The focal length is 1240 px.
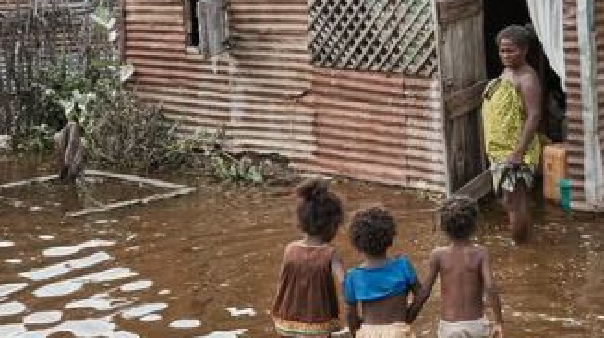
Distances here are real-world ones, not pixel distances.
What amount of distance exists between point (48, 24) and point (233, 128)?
3386 millimetres

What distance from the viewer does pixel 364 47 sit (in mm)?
11983

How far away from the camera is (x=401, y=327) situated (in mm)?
5936

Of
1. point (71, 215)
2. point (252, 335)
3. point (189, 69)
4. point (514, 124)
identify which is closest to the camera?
point (252, 335)

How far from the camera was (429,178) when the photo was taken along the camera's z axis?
11.6m

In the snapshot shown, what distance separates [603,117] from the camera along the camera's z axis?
33.8 ft

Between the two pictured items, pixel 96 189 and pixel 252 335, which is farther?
pixel 96 189

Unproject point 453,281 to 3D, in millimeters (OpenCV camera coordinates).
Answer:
(729, 543, 5933)

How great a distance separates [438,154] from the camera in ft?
37.7

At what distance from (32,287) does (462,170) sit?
3899 mm

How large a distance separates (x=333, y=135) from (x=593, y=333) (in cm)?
561

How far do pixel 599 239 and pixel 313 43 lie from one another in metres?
4.09

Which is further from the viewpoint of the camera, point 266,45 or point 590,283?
point 266,45

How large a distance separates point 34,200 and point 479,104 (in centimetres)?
441

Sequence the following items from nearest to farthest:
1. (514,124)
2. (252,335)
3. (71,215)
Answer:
(252,335) < (514,124) < (71,215)

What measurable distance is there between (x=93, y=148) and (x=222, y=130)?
4.85ft

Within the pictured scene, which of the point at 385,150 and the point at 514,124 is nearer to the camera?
the point at 514,124

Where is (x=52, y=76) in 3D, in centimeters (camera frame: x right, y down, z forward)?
(-301, -112, 1534)

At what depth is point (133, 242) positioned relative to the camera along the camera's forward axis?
1024 cm

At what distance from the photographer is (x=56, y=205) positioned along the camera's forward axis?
11.9 meters

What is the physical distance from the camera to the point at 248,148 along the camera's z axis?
13472mm

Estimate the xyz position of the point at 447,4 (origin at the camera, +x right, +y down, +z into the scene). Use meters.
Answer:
(1.26, -1.42, 10.64)

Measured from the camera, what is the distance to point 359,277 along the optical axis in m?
5.94
